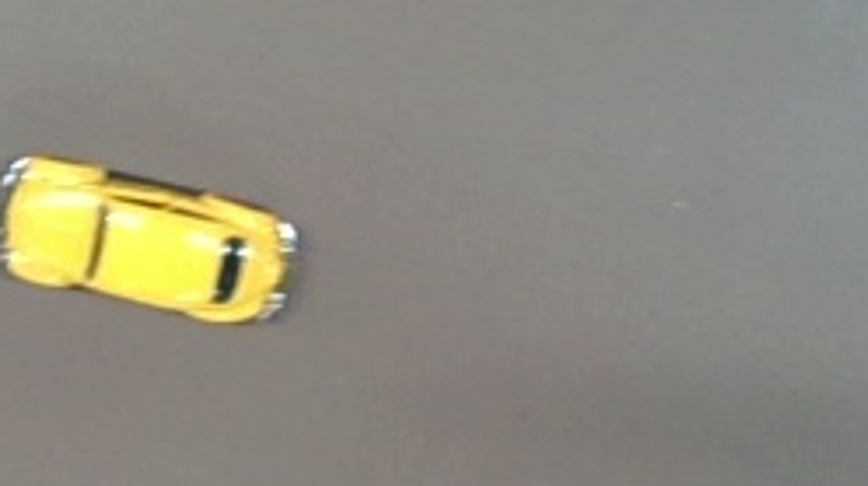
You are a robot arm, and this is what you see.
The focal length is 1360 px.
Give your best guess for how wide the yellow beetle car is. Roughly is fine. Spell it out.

two inches

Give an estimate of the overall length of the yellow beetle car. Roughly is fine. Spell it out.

four inches

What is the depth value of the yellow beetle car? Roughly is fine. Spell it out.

nineteen inches

